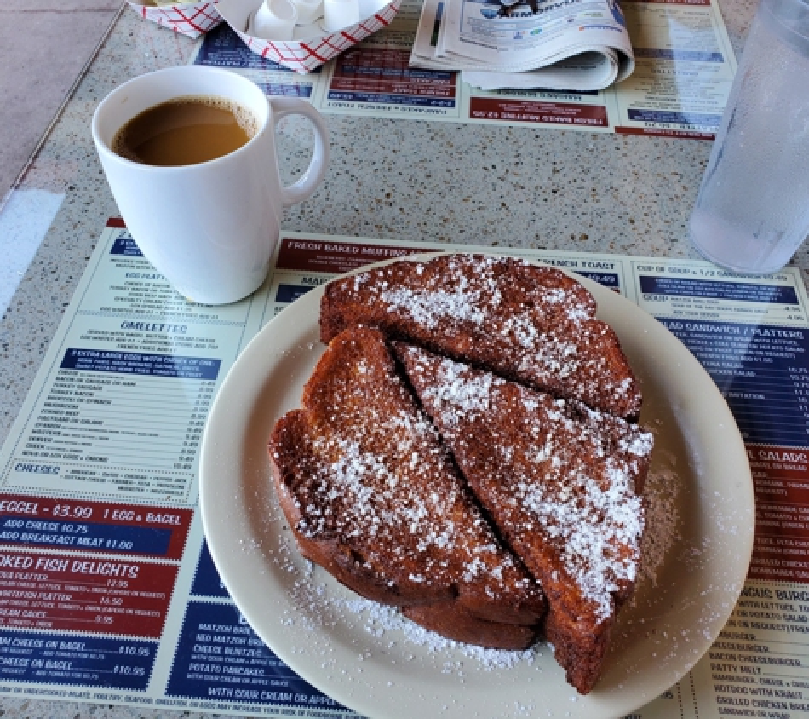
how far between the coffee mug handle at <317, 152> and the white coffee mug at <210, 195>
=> 7.3 cm
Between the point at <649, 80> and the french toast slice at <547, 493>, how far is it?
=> 31.7 cm
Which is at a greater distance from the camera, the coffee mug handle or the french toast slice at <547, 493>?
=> the coffee mug handle
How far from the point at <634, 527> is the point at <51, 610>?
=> 21.8 cm
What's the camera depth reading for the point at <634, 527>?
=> 35.5 cm
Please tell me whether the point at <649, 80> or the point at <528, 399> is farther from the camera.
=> the point at <649, 80>
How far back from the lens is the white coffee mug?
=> 40.5 cm
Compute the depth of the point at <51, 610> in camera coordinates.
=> 37.8 cm
